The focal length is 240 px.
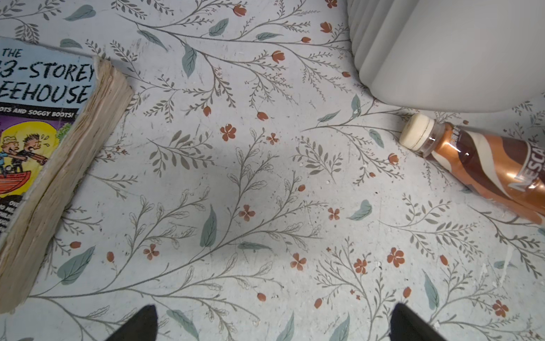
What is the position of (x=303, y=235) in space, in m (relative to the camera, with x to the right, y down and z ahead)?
(0.029, 0.057, 0.218)

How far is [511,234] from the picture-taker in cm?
23.7

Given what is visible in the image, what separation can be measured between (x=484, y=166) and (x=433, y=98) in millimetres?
75

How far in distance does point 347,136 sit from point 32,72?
11.85 inches

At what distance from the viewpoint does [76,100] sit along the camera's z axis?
0.203 m

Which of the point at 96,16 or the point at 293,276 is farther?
the point at 96,16

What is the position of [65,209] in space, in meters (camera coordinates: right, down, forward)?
(-0.182, 0.032, 0.206)

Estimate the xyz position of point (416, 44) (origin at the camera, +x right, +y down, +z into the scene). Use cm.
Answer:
(11.1, -9.1, 18.8)

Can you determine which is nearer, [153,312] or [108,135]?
[153,312]

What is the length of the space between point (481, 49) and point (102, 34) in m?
0.354

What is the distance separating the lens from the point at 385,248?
221 millimetres

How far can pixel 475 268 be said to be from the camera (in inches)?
8.77

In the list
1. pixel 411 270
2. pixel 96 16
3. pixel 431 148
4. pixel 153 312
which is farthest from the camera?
pixel 96 16

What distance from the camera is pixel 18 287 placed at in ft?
0.563

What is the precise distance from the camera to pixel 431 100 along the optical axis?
0.777 feet

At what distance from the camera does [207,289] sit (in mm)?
196

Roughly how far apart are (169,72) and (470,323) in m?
0.371

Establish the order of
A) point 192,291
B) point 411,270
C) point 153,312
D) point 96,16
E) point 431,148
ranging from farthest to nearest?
point 96,16
point 431,148
point 411,270
point 192,291
point 153,312

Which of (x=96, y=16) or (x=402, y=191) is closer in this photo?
(x=402, y=191)

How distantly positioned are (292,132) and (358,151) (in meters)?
0.072

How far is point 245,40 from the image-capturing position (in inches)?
11.03

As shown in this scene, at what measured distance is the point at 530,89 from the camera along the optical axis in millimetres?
224

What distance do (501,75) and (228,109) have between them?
243mm
